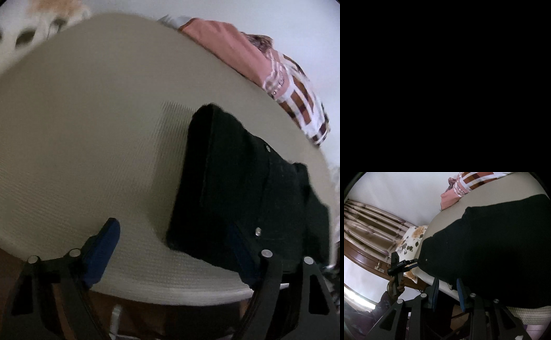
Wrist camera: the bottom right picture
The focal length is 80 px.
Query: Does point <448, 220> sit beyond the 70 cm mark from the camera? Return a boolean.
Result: false
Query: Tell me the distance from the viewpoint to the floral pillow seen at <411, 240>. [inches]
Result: 27.8 in
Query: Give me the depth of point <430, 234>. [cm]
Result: 51.4 cm
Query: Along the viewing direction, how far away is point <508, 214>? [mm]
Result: 97 mm
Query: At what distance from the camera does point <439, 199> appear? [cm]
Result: 51.7 cm
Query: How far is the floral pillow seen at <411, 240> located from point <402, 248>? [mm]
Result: 128 mm
